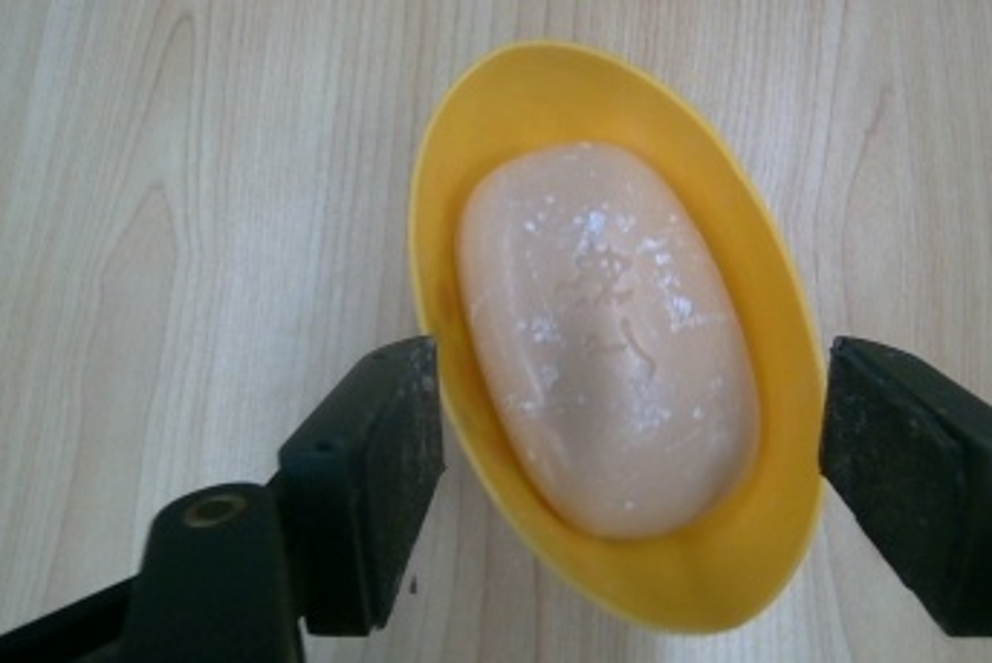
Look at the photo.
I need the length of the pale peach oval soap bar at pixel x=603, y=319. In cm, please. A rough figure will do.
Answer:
9cm.
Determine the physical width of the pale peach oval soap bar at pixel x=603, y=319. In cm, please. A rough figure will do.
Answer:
5cm.
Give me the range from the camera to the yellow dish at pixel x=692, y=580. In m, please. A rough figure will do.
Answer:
0.13m.
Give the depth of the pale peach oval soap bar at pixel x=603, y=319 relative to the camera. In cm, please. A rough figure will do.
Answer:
13cm.
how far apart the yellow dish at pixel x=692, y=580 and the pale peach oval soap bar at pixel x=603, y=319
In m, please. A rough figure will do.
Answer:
0.06m.
